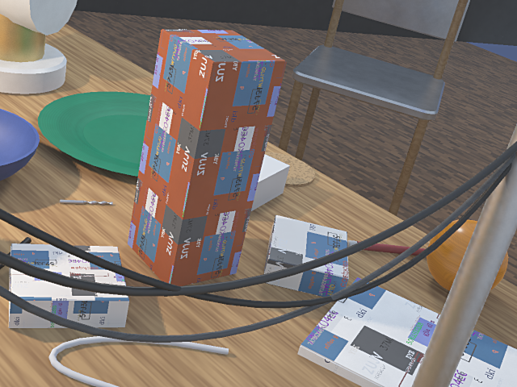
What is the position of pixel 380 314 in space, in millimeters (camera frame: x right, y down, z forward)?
(107, 107, 650)

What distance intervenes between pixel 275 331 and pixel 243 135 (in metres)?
0.16

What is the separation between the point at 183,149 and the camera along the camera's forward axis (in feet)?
1.92

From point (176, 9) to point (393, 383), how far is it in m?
3.82

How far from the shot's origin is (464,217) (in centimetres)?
39.4

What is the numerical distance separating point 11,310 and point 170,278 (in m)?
0.14

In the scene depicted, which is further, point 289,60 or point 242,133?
point 289,60

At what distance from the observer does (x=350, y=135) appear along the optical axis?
311.4 cm

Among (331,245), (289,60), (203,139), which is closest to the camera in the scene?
(203,139)

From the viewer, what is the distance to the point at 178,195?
1.968 feet

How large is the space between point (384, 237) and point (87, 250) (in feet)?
1.04

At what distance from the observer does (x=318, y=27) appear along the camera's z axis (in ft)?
15.32

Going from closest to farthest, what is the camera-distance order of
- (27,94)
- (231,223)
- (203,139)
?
(203,139) < (231,223) < (27,94)

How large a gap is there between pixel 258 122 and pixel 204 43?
7.7 cm

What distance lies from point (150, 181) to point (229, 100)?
4.46 inches

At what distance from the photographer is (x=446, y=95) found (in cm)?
397.0

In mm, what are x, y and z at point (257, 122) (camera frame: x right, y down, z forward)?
(-1, -58, 598)

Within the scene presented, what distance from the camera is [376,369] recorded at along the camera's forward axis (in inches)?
22.84

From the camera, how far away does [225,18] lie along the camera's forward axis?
4.33 metres

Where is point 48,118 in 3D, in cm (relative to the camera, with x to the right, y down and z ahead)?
(-24.4, -8.7, 85.8)

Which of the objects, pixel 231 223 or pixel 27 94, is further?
pixel 27 94

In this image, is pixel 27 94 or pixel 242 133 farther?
pixel 27 94

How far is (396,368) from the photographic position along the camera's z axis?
586mm
